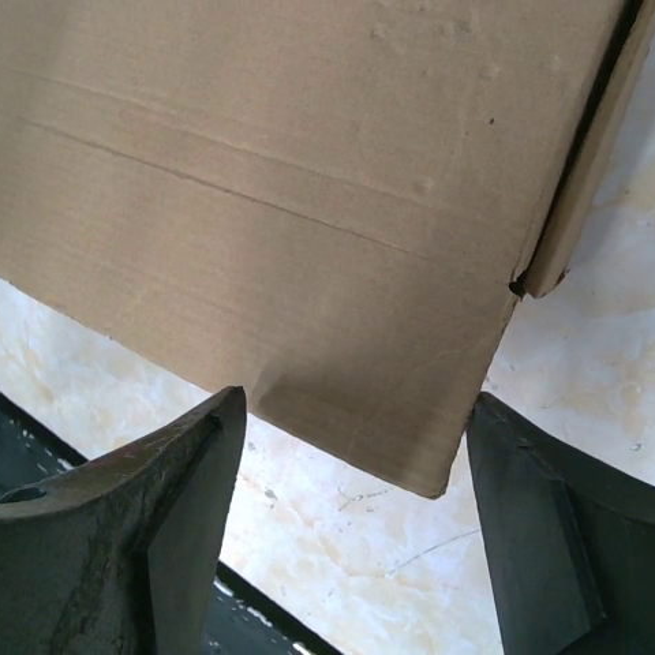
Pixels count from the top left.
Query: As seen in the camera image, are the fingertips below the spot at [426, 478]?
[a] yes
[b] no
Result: [b]
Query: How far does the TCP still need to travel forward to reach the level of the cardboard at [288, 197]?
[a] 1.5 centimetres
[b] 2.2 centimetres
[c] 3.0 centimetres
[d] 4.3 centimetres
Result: [d]
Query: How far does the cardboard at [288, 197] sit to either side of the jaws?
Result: 1.7 centimetres left.
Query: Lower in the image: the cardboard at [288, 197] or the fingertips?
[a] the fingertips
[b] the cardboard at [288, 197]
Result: [a]
